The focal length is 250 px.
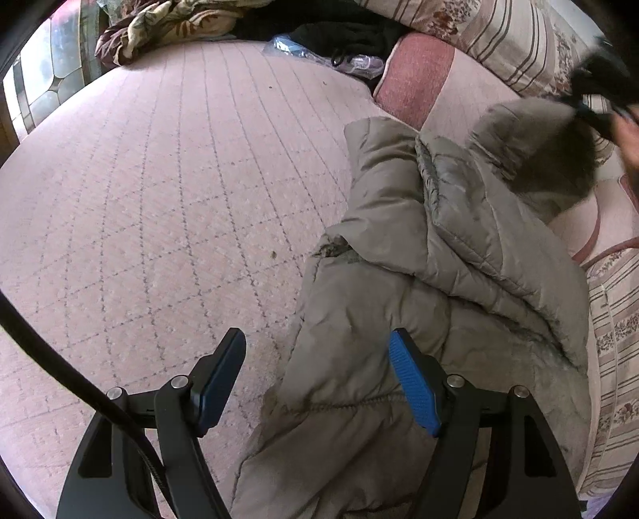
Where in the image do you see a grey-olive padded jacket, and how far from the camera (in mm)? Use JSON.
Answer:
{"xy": [418, 288], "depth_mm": 150}

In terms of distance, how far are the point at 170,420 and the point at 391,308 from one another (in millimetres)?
120

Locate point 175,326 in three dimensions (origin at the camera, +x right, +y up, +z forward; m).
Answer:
(-0.083, -0.035, 0.123)

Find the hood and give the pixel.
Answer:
(535,155)

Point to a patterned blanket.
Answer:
[167,24]

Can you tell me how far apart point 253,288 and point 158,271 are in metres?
0.064

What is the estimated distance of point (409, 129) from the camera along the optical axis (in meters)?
0.207

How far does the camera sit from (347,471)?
0.277 ft

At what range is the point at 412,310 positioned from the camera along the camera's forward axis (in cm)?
13.8

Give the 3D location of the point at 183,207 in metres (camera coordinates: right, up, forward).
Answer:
(-0.099, 0.044, 0.159)

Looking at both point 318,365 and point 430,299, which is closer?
point 318,365

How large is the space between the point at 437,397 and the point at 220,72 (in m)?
0.433

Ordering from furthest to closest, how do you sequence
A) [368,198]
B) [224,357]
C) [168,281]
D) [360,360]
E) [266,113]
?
[266,113] > [368,198] > [168,281] > [360,360] > [224,357]

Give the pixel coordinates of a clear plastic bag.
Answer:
(365, 64)

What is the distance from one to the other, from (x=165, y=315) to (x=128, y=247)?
59 mm

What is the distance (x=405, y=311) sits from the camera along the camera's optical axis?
136mm

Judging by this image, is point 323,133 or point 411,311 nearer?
point 411,311

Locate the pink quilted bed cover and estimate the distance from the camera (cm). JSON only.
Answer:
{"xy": [159, 207], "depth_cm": 15.3}

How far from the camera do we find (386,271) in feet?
0.485

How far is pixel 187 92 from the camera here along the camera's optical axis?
22.6cm

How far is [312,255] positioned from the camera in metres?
0.161

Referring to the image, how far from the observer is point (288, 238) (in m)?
0.174
